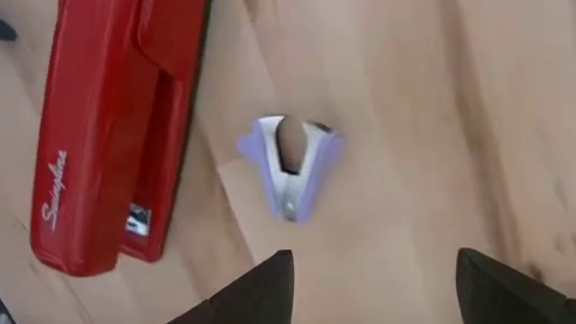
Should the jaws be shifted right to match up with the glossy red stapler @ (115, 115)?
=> no
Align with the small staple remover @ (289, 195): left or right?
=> left
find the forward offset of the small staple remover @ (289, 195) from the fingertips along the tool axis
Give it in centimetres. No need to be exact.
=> 9 centimetres
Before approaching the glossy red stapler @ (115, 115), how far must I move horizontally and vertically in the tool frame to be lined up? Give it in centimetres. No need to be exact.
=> left 10 centimetres, up 3 centimetres
